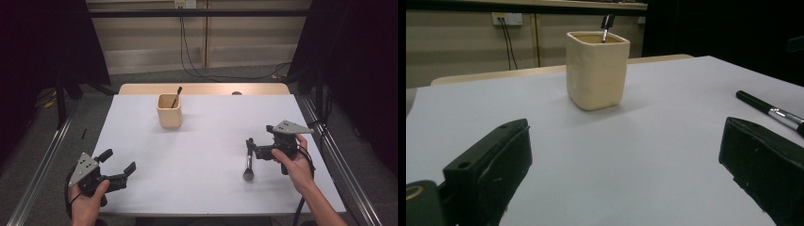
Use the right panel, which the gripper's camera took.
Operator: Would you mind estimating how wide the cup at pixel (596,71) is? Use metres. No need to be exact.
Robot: Approximately 0.09 metres.
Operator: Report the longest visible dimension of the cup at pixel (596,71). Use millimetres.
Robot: Best guess, 133 millimetres.
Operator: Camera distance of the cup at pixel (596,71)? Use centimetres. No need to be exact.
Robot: It's about 29 centimetres away.
